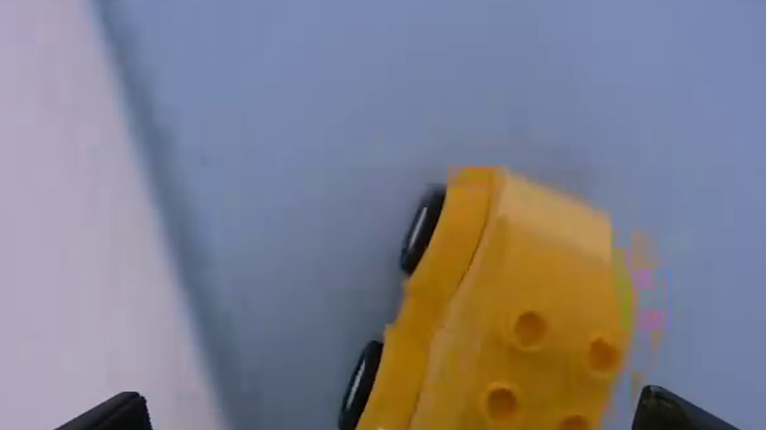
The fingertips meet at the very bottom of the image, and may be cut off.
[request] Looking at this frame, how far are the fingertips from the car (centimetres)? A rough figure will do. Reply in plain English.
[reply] Distance from the fingertips to the car: 2 centimeters.
